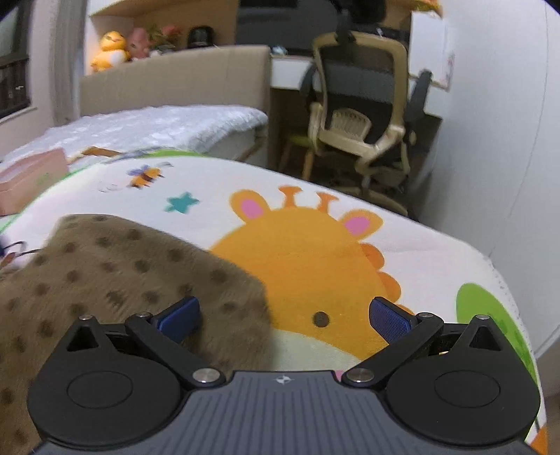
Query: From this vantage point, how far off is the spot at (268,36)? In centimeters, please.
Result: 128.8
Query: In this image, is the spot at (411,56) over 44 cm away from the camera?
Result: yes
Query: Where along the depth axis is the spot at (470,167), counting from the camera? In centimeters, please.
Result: 80.9
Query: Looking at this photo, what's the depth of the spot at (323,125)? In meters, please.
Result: 1.125
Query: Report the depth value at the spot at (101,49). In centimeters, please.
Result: 129.1
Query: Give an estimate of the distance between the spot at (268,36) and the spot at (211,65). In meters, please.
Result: 0.464
